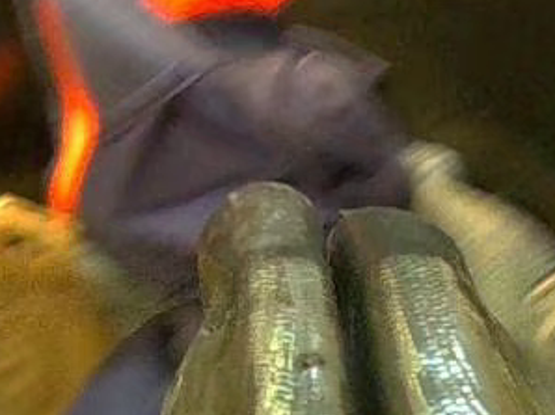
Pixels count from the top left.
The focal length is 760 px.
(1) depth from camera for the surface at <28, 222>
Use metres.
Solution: That's 0.303 metres.
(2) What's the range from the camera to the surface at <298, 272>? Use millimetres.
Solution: Close to 70 millimetres.
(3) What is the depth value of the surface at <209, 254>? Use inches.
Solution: It's roughly 3.3 inches from the lens.
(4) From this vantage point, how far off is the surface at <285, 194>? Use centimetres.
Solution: About 8.9 centimetres from the camera.
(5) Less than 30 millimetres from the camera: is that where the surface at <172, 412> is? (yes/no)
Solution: No
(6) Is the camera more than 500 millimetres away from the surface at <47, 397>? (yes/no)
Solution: No
